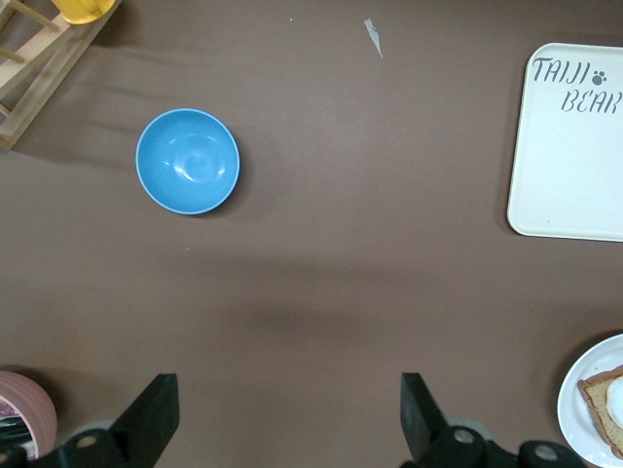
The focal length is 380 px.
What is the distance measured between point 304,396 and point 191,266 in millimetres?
263

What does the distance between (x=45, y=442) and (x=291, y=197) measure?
1.573ft

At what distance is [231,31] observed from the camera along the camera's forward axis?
51.2 centimetres

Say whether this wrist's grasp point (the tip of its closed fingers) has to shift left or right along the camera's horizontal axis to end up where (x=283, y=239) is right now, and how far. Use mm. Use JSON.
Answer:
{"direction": "left", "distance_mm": 35}

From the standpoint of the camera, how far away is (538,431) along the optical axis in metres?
0.59

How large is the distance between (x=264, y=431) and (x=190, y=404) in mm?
123

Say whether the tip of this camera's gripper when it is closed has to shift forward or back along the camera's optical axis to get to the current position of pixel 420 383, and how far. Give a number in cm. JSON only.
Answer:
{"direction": "back", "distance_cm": 2.7}

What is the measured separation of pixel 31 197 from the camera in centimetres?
54.1

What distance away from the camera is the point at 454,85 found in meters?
0.52

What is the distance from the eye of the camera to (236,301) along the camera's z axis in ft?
1.85

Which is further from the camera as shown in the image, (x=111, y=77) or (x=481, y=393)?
(x=481, y=393)

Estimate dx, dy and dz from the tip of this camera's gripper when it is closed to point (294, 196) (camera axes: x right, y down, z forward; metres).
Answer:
(-0.019, -0.122, 0.379)

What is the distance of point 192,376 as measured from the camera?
57.8 cm

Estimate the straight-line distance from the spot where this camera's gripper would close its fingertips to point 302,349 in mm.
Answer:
423

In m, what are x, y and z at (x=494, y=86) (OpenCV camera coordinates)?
(0.251, -0.213, 0.524)

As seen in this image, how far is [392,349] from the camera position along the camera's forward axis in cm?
57.4

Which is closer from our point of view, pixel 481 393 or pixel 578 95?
pixel 578 95

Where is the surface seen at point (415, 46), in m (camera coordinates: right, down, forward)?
(0.139, -0.265, 0.517)

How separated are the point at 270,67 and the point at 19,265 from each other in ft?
1.53

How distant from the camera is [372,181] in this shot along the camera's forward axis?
54.1 centimetres

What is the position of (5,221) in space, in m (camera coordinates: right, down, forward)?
(-0.452, -0.024, 0.546)

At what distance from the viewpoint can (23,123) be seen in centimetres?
51.6

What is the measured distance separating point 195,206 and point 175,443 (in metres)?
0.38

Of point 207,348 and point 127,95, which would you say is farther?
point 207,348

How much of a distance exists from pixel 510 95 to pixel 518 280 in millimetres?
268
